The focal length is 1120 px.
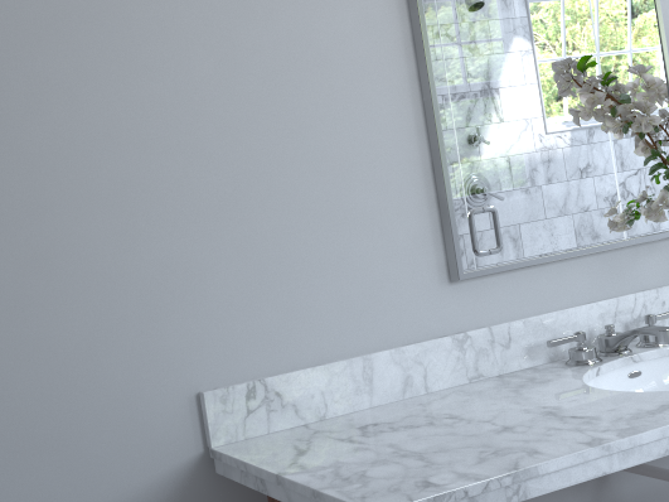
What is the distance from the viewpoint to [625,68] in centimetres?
268

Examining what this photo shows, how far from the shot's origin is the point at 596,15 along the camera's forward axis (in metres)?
2.64

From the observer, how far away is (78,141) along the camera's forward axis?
2.07m

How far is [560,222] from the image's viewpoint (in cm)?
258

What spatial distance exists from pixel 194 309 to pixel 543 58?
1006 mm

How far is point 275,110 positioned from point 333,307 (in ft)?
1.39

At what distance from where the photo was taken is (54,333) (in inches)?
80.7

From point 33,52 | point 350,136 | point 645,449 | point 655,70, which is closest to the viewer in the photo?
point 645,449

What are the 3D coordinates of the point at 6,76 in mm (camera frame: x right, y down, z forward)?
(-604, -321, 2010)

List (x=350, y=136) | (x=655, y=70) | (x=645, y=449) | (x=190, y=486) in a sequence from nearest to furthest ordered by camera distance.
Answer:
(x=645, y=449) → (x=190, y=486) → (x=350, y=136) → (x=655, y=70)

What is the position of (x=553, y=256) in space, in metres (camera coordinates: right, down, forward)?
(0.49, 0.01, 2.56)

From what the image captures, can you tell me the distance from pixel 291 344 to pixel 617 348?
0.76 m

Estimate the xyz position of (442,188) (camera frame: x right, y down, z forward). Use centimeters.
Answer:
(23, -14, 244)

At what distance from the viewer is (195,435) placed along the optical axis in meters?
2.18

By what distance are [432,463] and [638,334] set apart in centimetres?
81

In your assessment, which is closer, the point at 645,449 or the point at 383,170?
the point at 645,449

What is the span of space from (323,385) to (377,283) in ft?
0.82

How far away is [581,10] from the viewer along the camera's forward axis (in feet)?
8.60

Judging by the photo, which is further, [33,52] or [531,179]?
[531,179]

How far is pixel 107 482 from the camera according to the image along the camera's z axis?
6.88ft

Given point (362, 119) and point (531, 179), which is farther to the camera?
point (531, 179)

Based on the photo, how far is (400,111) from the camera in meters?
2.41

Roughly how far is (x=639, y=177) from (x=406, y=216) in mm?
636
